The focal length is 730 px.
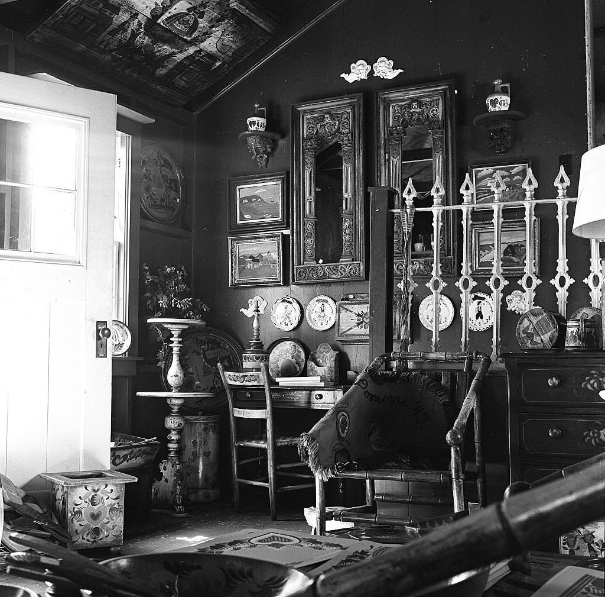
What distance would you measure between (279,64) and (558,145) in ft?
8.00

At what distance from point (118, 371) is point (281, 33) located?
3121 millimetres

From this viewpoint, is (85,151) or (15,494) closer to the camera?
(15,494)

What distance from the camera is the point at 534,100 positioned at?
203 inches

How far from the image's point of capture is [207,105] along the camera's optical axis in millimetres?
6449

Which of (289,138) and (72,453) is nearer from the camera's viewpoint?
(72,453)

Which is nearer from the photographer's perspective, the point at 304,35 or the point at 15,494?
the point at 15,494

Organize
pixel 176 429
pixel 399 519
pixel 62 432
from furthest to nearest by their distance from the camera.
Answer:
pixel 176 429 → pixel 62 432 → pixel 399 519

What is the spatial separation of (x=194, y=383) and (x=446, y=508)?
2.82 meters

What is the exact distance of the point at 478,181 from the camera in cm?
525

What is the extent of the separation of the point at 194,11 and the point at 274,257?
6.49 ft

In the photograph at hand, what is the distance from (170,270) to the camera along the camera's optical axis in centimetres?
595

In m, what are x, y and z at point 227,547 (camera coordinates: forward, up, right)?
(0.77, -0.27, -0.08)

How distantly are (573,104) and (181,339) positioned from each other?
330 cm

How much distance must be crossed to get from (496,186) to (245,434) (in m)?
2.81

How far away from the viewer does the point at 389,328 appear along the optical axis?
3.91 m

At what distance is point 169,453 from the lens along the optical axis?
5285 millimetres

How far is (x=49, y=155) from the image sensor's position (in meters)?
4.08

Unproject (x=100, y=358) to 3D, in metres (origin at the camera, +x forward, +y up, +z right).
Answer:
(4.13, -0.34, -1.15)

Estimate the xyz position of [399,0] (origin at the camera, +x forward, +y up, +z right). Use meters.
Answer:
(5.71, 2.34, 0.76)

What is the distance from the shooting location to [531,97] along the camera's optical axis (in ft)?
17.0

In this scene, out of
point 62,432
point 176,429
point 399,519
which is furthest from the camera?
point 176,429

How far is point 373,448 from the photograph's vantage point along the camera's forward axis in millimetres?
3318
